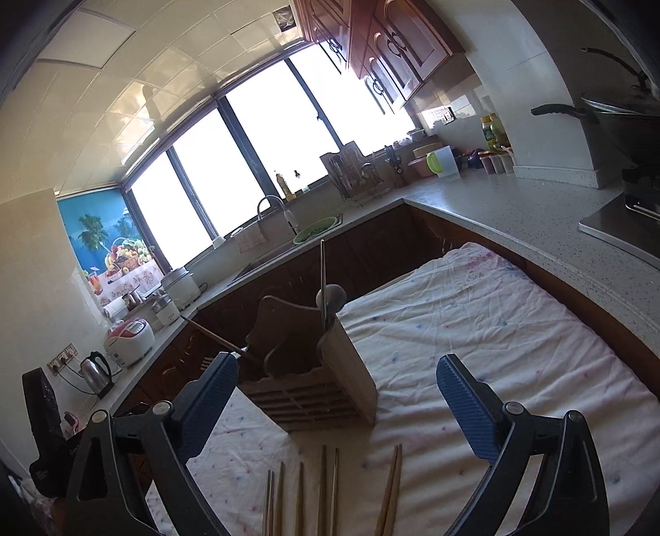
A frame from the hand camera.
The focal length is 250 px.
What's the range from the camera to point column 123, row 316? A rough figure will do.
53 inches.
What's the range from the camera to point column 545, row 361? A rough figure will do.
8 inches.
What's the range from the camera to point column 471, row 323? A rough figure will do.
13 inches.
